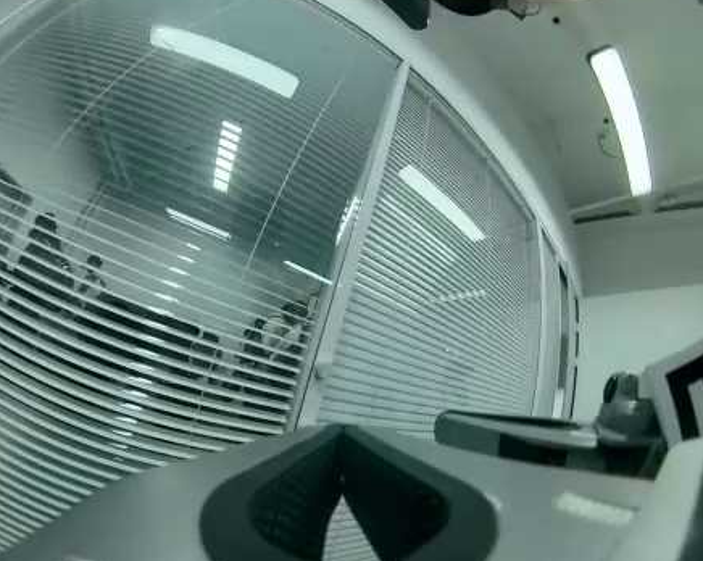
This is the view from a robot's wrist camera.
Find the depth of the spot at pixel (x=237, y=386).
39.1 centimeters.
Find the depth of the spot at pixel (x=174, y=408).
32.1 centimeters.
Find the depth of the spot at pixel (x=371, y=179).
67.0 centimeters.
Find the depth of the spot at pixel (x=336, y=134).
67.9 centimeters.
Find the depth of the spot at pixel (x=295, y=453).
7.0 centimeters.
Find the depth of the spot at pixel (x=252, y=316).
43.9 centimeters.
